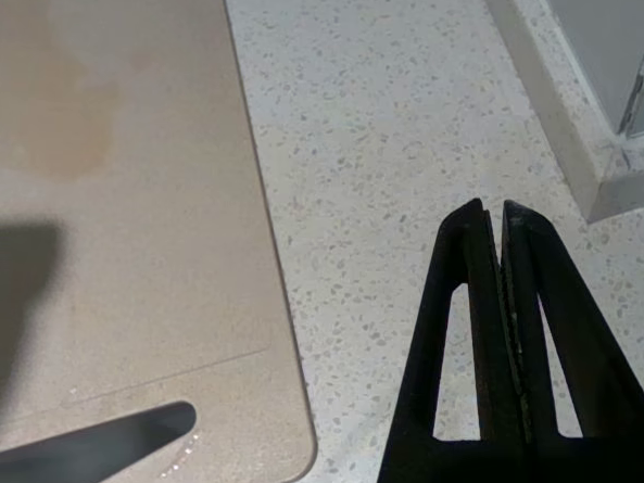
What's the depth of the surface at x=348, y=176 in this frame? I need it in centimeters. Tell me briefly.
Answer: The surface at x=348, y=176 sits 38.4 cm from the camera.
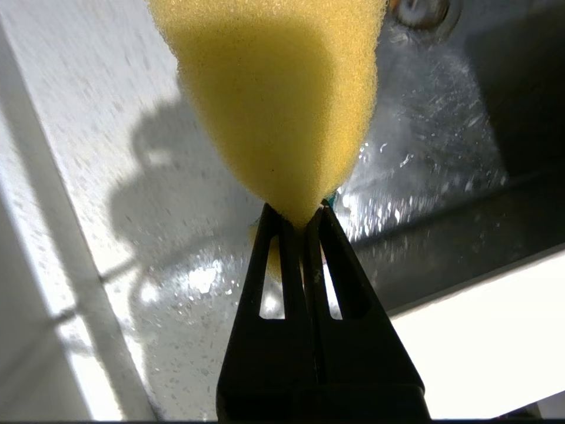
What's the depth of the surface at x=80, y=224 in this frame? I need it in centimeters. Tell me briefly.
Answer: The surface at x=80, y=224 sits 26.0 cm from the camera.
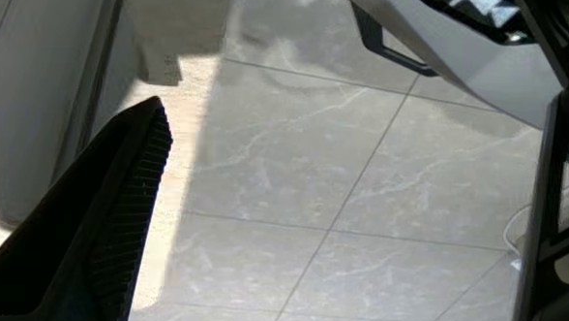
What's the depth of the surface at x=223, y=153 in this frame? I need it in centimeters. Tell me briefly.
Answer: The surface at x=223, y=153 sits 147.3 cm from the camera.
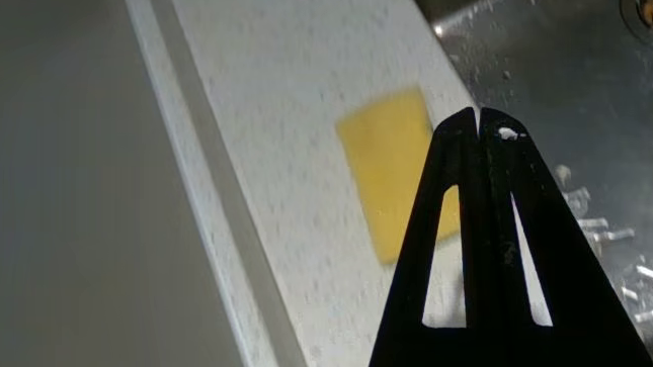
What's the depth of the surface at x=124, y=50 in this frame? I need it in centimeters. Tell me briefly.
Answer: The surface at x=124, y=50 sits 39.5 cm from the camera.
